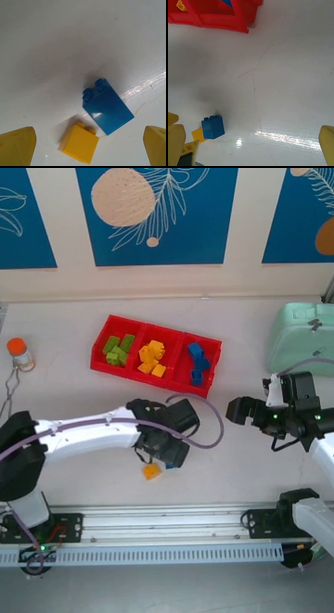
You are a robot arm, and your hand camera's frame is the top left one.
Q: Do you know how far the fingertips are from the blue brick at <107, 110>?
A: 3.5 cm
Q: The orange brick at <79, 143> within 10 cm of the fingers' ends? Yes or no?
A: yes
